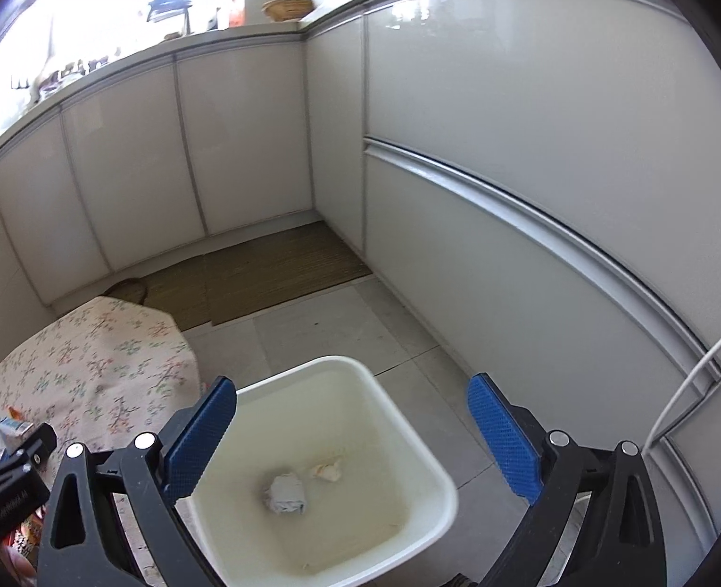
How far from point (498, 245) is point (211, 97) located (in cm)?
85.5

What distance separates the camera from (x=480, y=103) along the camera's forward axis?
0.974 feet

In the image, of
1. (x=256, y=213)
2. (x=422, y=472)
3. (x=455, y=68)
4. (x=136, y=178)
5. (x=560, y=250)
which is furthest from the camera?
(x=256, y=213)

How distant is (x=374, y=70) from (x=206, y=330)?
738 mm

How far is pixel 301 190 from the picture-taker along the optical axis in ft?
3.213

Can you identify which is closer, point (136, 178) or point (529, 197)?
point (529, 197)

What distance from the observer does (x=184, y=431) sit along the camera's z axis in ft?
0.211

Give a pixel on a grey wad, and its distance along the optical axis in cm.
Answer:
(286, 494), 35.9 cm

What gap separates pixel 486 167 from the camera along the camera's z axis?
0.335m

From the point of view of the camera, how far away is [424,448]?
0.234 meters

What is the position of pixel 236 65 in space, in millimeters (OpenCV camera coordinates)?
(-361, -679, 602)

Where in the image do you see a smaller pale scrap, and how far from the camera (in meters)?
[327,469], 0.414 meters

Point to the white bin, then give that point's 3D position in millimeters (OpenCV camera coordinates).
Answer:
[418, 451], at (54, 142, 233)

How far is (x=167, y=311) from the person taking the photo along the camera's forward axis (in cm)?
74.3

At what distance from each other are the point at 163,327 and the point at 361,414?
37.4 centimetres

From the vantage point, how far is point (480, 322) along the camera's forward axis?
1.453ft

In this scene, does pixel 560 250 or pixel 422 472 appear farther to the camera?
pixel 560 250

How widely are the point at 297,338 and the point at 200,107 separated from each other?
2.416 ft

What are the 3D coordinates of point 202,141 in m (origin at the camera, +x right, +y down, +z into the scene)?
(-0.477, -0.468, 0.703)

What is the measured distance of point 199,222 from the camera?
85.5 cm
